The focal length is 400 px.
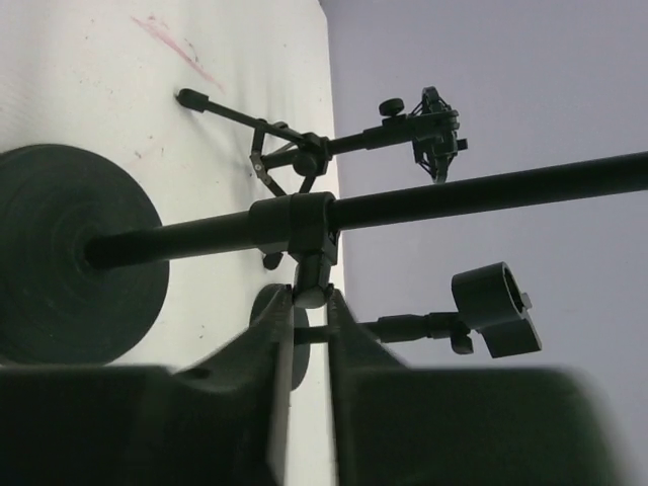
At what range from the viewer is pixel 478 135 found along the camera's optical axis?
648 millimetres

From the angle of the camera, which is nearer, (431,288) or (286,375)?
(286,375)

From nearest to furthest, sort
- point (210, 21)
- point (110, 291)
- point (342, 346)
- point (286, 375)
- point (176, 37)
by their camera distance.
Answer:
point (342, 346) → point (286, 375) → point (110, 291) → point (176, 37) → point (210, 21)

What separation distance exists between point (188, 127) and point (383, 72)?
519 millimetres

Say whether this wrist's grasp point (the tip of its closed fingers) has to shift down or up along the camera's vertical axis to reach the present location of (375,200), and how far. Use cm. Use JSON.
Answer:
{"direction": "up", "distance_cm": 3.6}

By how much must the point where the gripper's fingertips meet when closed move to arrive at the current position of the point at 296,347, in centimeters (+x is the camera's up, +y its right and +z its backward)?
(-8.5, -2.5, -25.7)

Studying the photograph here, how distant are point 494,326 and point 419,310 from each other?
32.4 centimetres

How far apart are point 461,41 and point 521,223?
0.34m

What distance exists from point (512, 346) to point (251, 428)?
12.48 inches

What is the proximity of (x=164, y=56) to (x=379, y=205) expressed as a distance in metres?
0.24

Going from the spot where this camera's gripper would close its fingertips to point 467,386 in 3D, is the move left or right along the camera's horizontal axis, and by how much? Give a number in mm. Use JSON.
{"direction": "right", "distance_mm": 18}

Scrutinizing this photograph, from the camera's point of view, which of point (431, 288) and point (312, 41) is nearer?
point (431, 288)

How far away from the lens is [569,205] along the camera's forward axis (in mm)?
580

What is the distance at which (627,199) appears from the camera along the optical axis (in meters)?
0.56

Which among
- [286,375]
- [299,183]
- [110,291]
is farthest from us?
[299,183]

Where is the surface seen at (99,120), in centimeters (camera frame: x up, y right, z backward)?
(7.4, -13.6, -23.5)

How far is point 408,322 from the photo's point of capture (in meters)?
0.36

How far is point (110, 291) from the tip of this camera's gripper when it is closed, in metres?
0.12

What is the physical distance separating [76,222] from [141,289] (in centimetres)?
5.2

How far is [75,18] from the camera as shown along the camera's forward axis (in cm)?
22.9

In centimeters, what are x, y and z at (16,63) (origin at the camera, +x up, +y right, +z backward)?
(8.9, -15.2, -19.3)

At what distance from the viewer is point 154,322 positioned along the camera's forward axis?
9.39 inches

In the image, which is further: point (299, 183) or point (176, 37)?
point (299, 183)

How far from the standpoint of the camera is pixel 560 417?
3.1 cm

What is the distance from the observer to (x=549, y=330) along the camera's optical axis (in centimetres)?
55.6

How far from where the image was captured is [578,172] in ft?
0.42

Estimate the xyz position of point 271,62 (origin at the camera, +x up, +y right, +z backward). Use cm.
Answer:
(22.9, -6.9, -49.5)
